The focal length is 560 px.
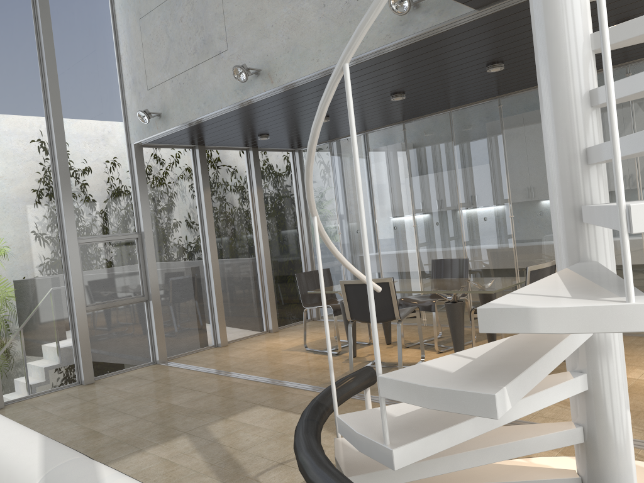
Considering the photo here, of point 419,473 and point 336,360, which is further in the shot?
point 336,360

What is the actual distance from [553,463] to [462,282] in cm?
263

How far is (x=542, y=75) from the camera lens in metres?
2.03

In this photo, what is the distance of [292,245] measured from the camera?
28.3 ft

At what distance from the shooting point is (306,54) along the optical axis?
15.1 feet

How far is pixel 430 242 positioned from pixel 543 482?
5.20 meters

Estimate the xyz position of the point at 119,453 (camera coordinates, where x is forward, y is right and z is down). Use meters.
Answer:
(3.93, -1.43, 1.50)

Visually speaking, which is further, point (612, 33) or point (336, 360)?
point (336, 360)

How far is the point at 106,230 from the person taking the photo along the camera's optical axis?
6525 millimetres

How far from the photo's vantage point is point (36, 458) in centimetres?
202

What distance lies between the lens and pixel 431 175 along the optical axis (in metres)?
7.08

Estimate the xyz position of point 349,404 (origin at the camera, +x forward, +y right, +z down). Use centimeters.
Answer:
(447, 22, 130)

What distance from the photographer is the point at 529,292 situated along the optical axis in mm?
1419

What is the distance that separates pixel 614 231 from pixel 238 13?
426cm

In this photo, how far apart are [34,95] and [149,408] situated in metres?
3.62

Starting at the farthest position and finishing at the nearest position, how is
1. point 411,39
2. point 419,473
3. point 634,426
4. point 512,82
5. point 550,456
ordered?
point 512,82 → point 411,39 → point 634,426 → point 550,456 → point 419,473

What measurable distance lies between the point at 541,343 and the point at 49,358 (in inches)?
223

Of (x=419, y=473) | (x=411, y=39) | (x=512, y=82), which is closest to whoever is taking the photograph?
(x=419, y=473)

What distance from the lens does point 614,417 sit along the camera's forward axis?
198cm

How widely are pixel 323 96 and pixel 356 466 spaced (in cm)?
123

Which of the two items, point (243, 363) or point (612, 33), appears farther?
point (243, 363)

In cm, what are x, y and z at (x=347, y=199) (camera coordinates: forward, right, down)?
(808, 37, -61)

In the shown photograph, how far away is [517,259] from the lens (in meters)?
6.37
